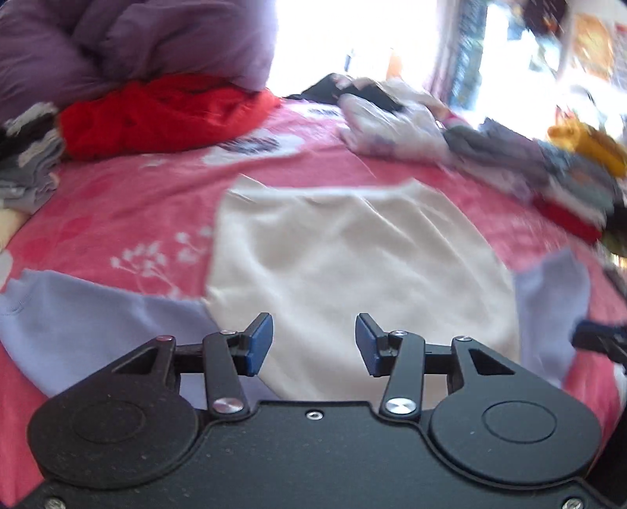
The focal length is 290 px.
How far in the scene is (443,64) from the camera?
1.826 meters

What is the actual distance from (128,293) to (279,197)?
0.678 feet

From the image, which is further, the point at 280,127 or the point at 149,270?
the point at 280,127

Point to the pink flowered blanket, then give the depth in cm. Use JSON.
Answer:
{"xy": [129, 204], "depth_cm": 31.8}

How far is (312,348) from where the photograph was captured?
0.206m

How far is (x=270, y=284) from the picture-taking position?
252mm

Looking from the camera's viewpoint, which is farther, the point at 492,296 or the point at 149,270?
the point at 492,296

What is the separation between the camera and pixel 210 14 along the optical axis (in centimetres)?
38.0

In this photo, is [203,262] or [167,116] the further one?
[167,116]

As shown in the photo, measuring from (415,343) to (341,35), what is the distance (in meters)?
3.721

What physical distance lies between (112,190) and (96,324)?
0.803ft

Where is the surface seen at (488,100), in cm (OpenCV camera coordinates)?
(125.5, -110.5, 164.0)

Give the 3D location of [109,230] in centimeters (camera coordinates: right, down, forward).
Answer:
(-24.0, -2.5, 27.8)

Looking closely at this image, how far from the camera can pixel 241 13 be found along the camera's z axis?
410mm

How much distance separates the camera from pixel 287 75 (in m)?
2.975

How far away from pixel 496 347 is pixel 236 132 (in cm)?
58.1

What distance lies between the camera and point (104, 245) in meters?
0.260

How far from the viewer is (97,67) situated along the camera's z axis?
428mm
